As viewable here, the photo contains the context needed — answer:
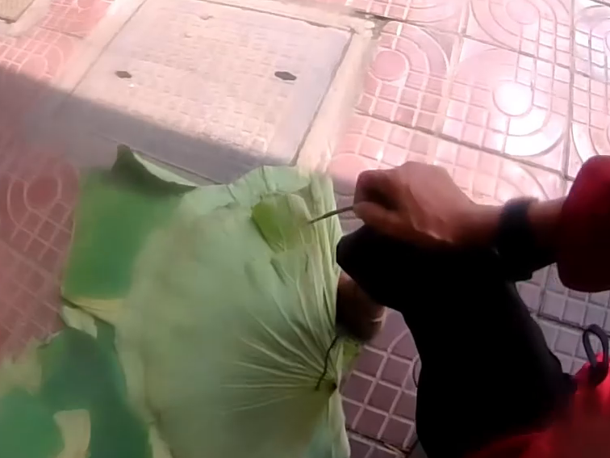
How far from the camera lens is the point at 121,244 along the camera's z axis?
1.004 metres

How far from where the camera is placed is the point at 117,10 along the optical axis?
1.360m

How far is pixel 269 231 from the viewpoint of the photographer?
954 mm

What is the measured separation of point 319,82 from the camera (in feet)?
3.879

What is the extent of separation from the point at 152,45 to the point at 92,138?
0.331 m

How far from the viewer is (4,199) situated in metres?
1.109

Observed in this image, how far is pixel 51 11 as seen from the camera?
1.397m

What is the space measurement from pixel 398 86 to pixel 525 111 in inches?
13.45

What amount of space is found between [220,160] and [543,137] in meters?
0.786

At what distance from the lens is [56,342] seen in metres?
0.923

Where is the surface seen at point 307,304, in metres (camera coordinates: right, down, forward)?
(0.008, 0.131, 0.853)

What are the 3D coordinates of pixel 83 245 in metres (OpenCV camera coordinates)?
(-0.484, 0.049, 1.025)

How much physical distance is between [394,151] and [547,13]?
712 millimetres

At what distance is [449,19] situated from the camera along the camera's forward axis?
124.4 centimetres

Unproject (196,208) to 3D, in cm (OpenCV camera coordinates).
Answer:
(-22.5, -4.0, 101.1)

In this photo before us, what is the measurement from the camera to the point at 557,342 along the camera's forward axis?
934mm

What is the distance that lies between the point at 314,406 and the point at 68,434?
0.443 meters
